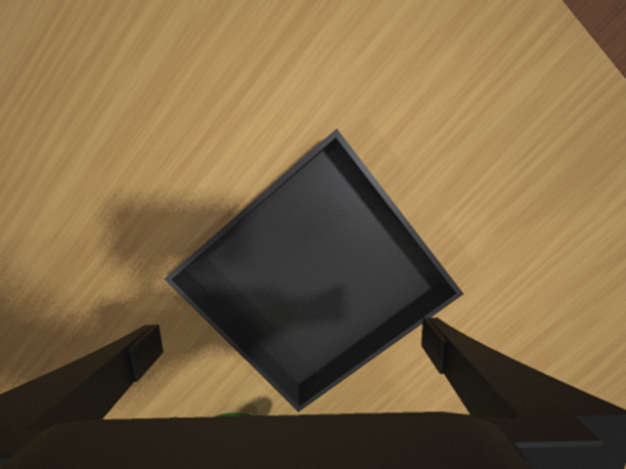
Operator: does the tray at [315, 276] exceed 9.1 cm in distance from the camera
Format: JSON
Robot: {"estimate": true}
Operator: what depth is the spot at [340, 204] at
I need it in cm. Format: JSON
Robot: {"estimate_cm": 15.1}
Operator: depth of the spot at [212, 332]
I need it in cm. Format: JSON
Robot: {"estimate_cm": 17.0}
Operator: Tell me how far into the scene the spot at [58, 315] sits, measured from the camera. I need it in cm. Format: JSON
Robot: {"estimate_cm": 16.7}
